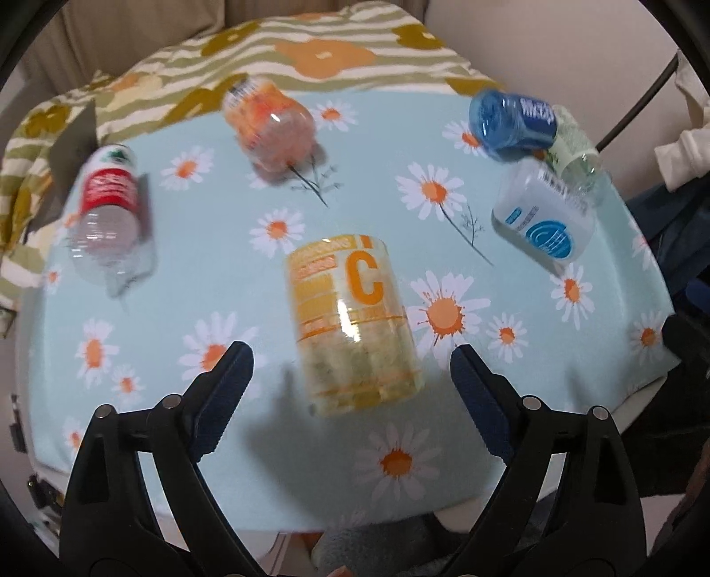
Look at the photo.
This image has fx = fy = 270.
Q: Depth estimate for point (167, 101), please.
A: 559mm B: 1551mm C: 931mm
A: A: 559mm
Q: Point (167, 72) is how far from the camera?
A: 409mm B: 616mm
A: B: 616mm
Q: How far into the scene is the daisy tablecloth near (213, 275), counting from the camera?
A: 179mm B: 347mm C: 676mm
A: A: 179mm
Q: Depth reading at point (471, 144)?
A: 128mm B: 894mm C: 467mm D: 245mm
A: D: 245mm
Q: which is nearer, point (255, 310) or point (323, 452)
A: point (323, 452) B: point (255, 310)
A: A: point (323, 452)
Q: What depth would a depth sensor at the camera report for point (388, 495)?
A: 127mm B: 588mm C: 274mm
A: A: 127mm
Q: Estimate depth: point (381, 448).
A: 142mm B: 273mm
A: A: 142mm
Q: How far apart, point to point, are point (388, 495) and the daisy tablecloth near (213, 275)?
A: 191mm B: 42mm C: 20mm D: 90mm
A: A: 191mm
